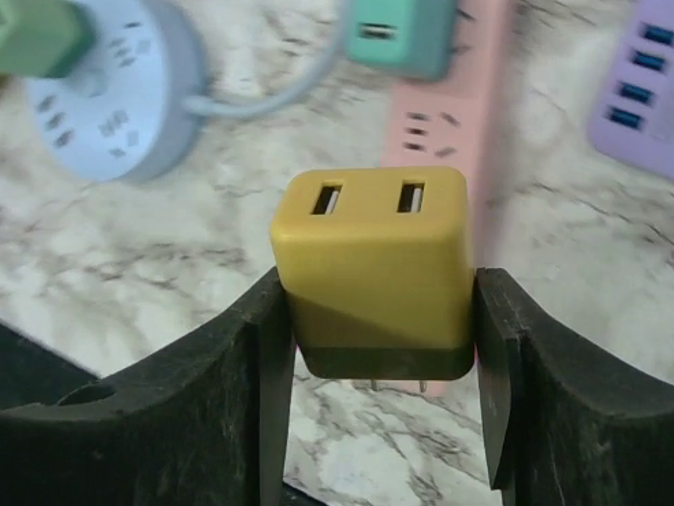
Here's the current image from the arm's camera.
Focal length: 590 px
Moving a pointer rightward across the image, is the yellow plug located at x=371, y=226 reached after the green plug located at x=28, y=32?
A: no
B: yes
B
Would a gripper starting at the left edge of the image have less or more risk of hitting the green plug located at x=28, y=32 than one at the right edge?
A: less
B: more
B
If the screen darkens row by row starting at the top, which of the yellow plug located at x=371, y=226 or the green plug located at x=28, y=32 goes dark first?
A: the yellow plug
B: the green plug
B
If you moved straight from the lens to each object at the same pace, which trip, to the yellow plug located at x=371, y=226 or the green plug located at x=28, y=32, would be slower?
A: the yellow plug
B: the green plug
B
